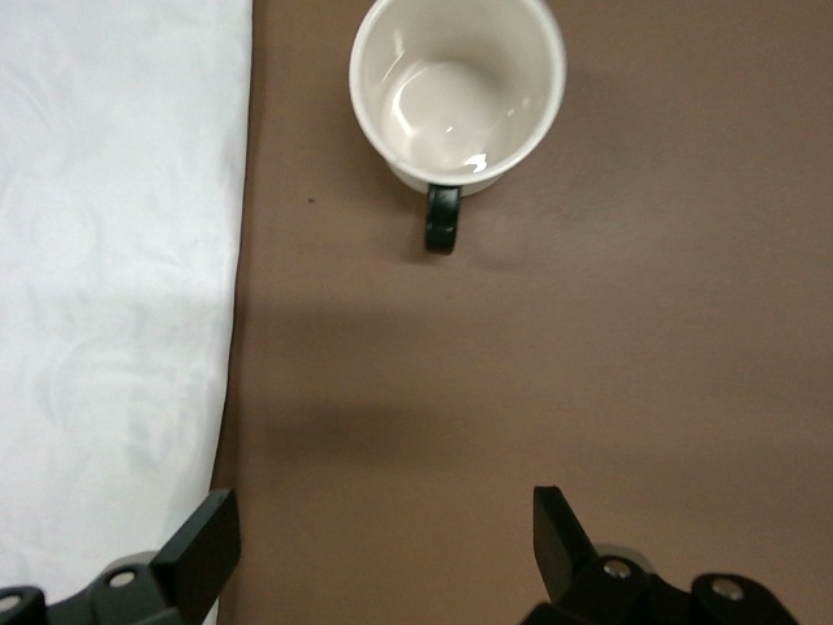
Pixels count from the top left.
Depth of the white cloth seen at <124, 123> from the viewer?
30.9 cm.

